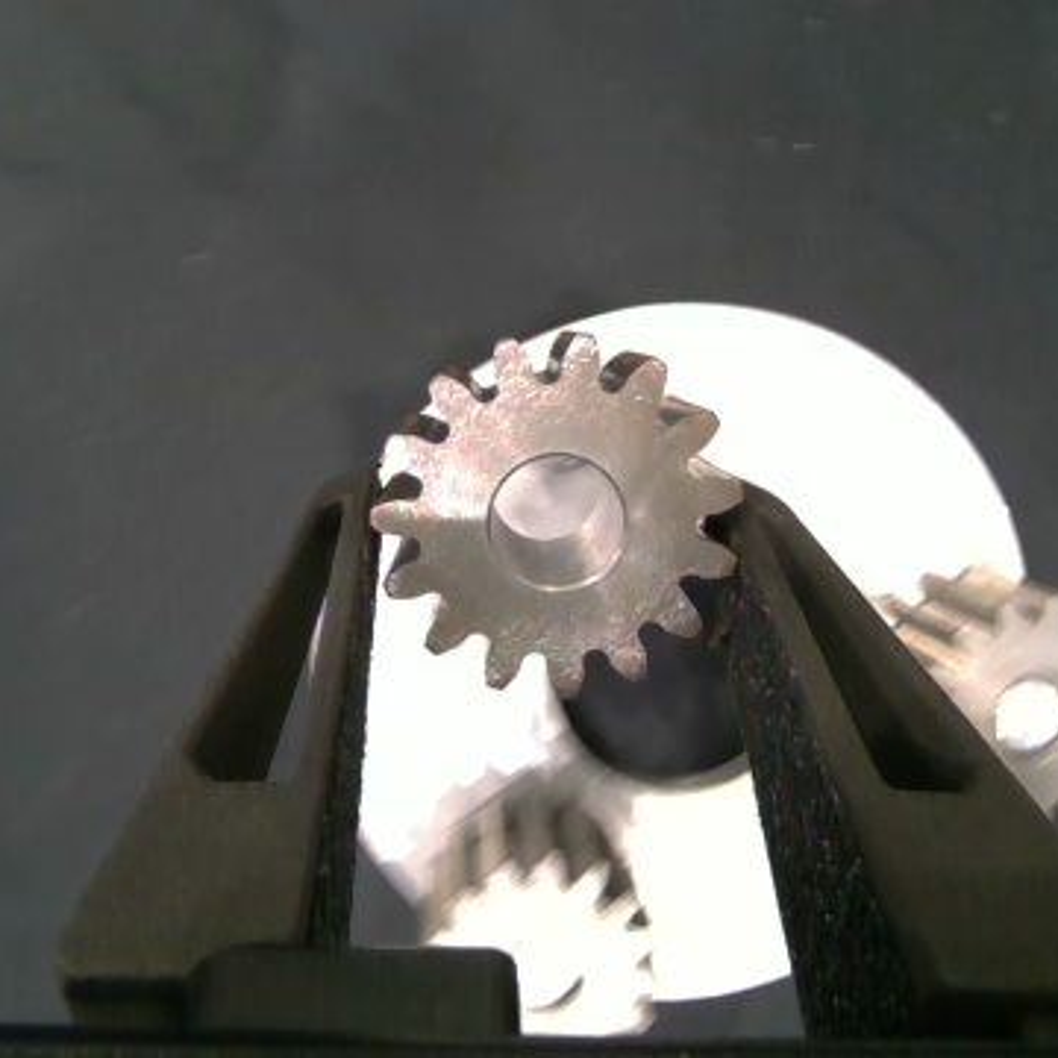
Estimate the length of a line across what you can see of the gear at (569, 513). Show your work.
True size ≈ 3.7 cm
Edge pixels: (382, 491), (703, 530)
Size in the image = √((703 - 382)² + (530 - 491)²) = 323 px
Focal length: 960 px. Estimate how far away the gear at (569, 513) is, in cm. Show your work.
Depth = focal length · true size / size in the image = 960 · 3.7 / 323 = 11.0 cm
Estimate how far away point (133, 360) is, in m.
0.181
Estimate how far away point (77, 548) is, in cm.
18.5
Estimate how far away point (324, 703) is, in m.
0.084
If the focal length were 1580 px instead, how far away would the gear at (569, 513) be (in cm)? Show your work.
Depth = focal length · true size / size in the image = 1580 · 3.7 / 323 = 18.1 cm
